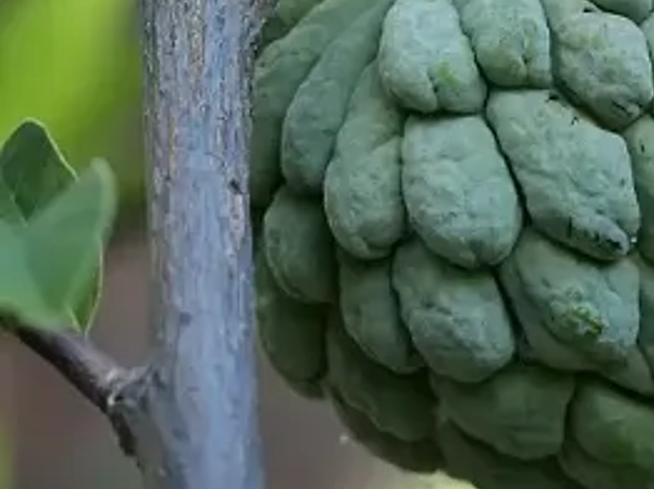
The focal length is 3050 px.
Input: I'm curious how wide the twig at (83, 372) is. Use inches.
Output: 0.2
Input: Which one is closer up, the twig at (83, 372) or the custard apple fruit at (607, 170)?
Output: twig
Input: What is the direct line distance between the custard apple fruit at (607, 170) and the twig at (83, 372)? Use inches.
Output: 3.1
